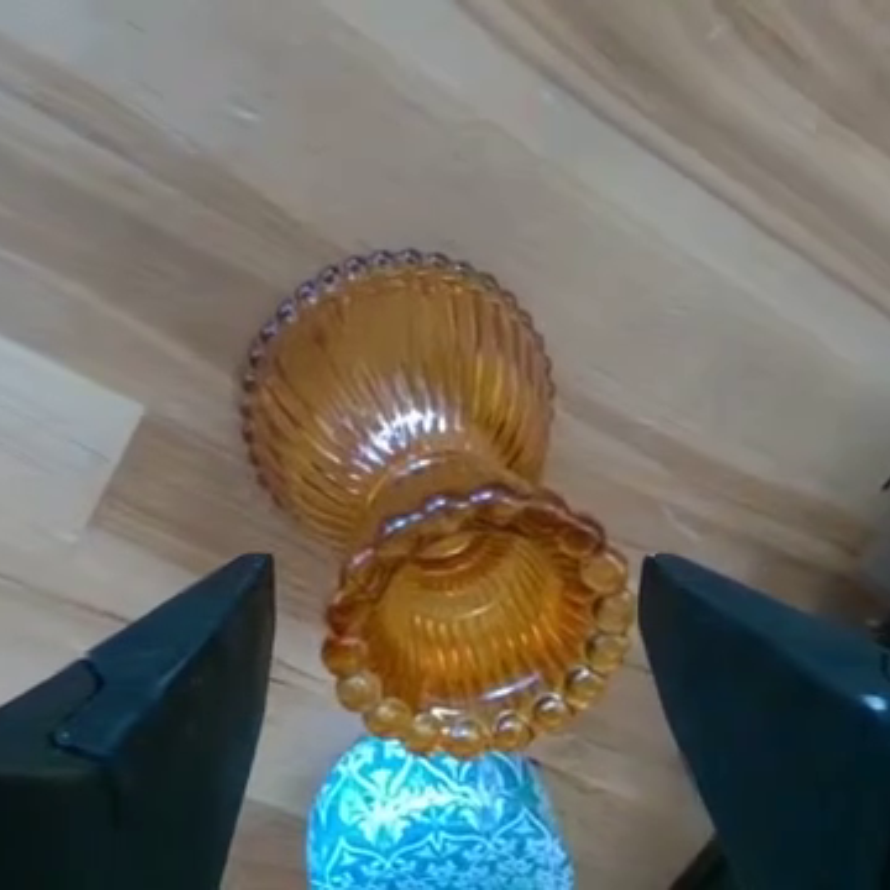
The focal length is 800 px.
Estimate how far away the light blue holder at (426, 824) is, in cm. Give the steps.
Real size ≈ 5.8 cm
Edges: (312, 813), (552, 813)
Size in the image = 552 - 312 = 240 px
Depth = focal length · real size / size in the image = 800 · 5.8 / 240 = 19.3 cm
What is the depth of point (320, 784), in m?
0.208
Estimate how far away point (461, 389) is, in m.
0.150
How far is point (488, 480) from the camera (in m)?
0.109
